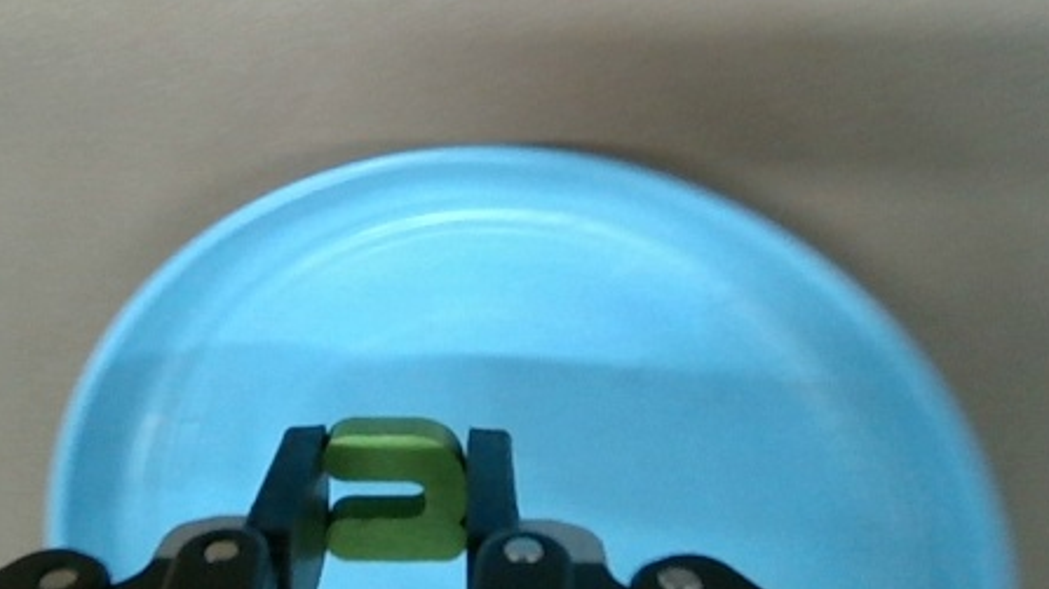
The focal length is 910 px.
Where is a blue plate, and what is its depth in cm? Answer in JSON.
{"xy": [702, 390], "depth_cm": 19.5}
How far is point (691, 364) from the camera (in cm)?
19.4
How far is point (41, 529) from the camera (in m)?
0.234
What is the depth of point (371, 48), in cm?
19.8
